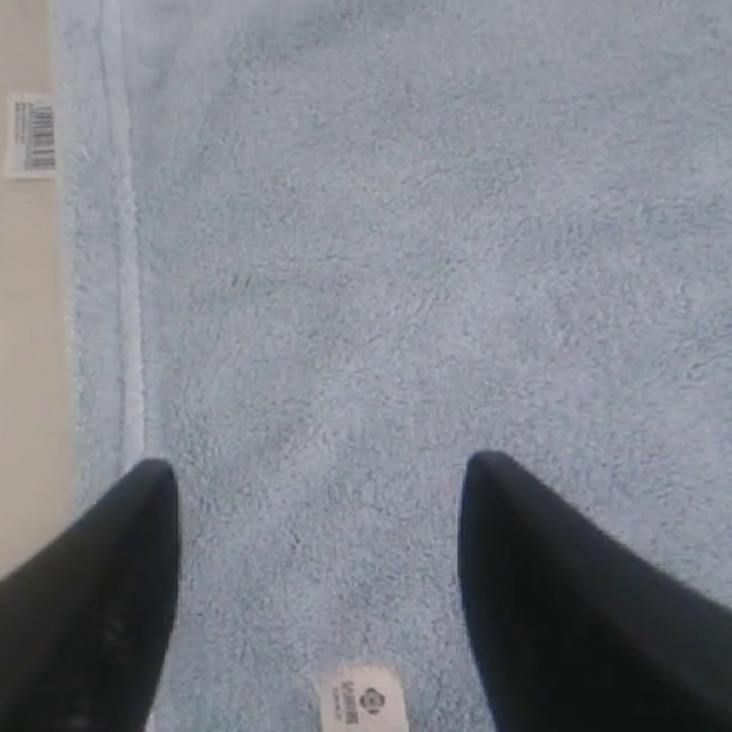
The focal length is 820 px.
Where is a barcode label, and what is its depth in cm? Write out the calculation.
Position in the image: (29, 133)
Opposite edges: (10, 136), (54, 136)
Size in the image = 54 - 10 = 44 px
True size ≈ 1.6 cm
Depth = focal length · true size / size in the image = 820 · 1.6 / 44 = 29.8 cm
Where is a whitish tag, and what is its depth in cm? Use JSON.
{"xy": [363, 711], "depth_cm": 20.3}
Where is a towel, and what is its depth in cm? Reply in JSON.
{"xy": [491, 253], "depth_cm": 22.6}
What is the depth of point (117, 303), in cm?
24.8
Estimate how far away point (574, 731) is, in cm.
7.7
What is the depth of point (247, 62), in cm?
26.1
